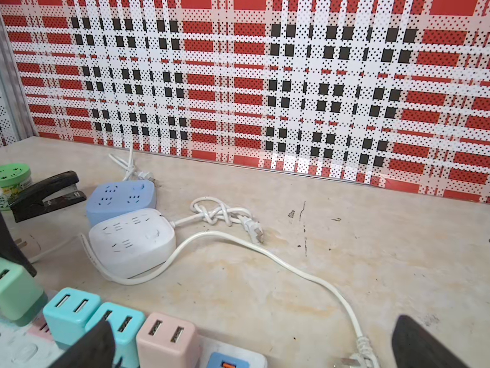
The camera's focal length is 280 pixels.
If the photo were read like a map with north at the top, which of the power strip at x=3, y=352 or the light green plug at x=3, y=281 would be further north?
The light green plug.
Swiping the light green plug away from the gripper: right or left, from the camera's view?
Left.
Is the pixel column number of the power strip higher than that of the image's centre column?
No.
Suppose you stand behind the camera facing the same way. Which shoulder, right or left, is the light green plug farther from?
Right.
